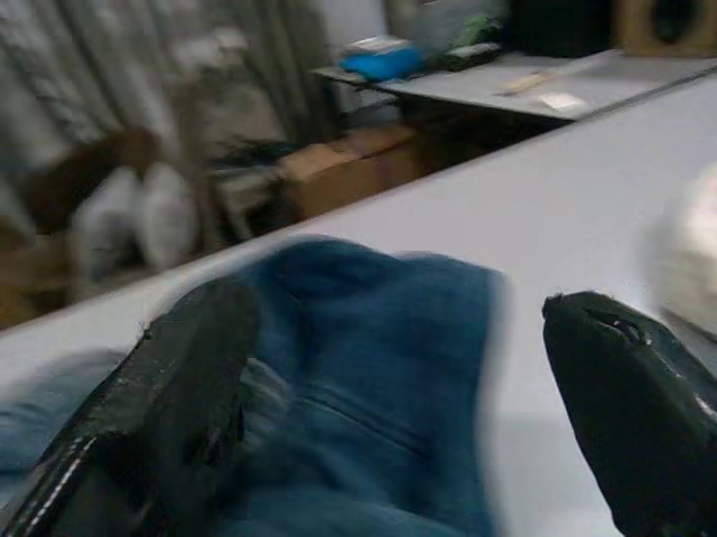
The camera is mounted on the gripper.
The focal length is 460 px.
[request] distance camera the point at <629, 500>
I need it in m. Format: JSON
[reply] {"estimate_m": 0.073}
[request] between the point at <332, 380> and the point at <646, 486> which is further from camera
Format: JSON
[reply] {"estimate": "point at <332, 380>"}
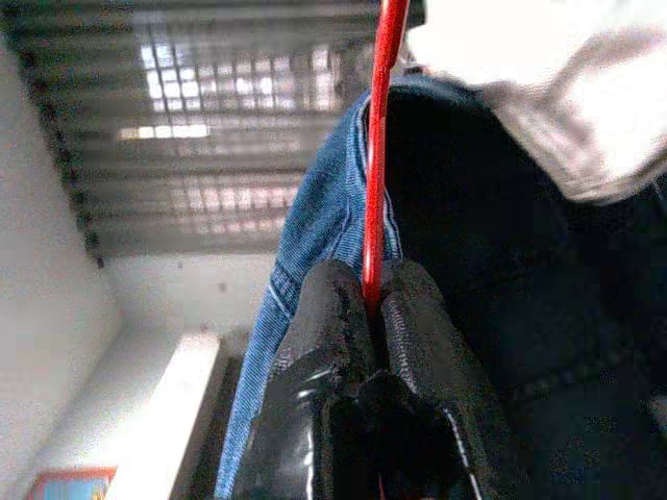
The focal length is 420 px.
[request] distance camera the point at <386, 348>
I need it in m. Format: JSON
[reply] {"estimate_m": 0.070}
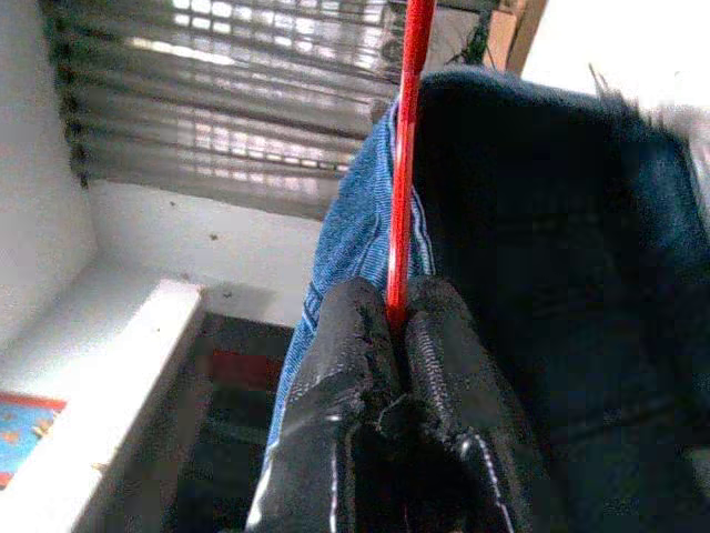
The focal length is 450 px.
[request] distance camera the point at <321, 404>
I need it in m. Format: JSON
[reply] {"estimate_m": 0.059}
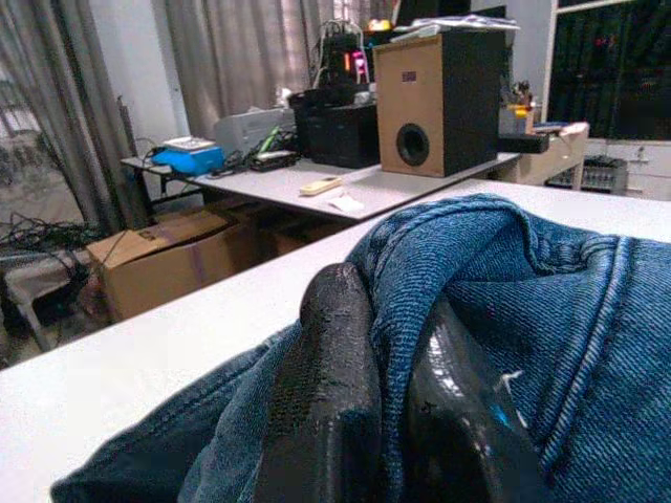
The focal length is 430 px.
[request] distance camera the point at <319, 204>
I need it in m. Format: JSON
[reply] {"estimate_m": 0.936}
